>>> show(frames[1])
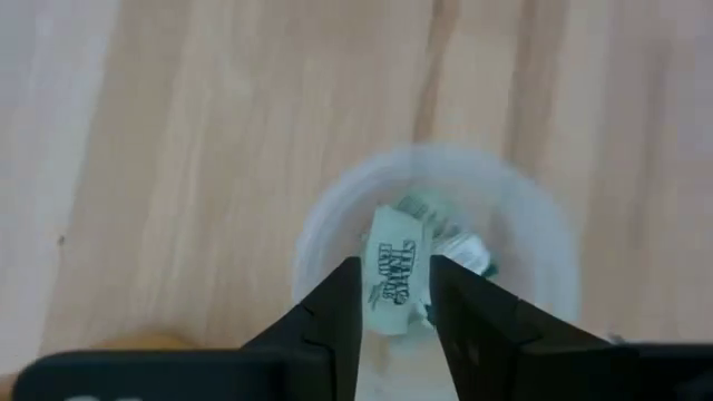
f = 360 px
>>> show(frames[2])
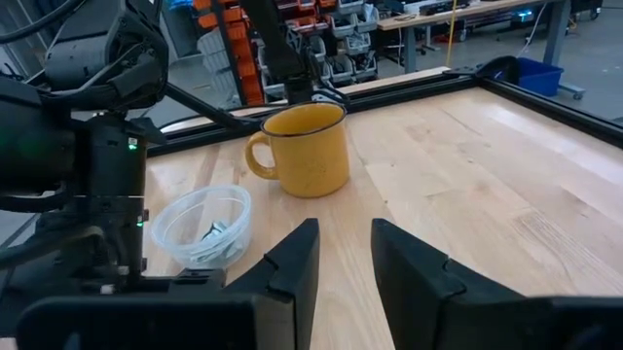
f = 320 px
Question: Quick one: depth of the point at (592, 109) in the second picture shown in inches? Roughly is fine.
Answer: 87 inches

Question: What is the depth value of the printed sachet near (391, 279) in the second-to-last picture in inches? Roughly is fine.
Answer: 6 inches

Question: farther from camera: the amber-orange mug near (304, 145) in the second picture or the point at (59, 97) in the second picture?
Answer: the amber-orange mug near (304, 145) in the second picture

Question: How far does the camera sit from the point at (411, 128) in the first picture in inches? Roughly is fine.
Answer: 7 inches

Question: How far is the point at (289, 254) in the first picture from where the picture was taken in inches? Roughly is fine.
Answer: 7 inches

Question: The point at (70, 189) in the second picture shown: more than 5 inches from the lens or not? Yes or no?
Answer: yes

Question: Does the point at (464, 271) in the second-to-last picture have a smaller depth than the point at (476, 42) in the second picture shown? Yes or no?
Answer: yes

